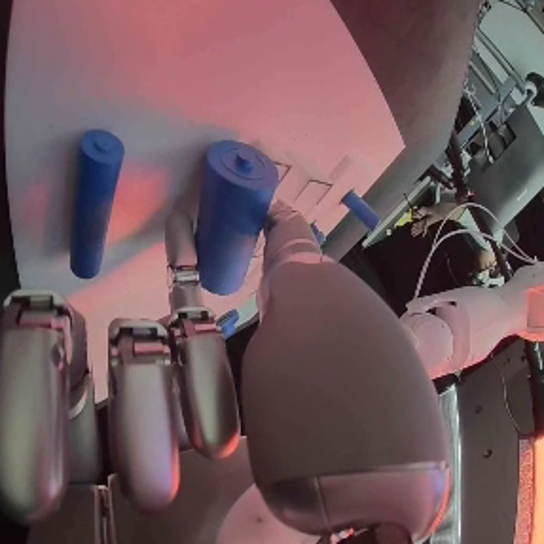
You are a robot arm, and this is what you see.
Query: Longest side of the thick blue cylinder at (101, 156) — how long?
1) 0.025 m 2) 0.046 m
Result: 2
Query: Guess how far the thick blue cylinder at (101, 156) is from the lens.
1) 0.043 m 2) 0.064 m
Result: 2
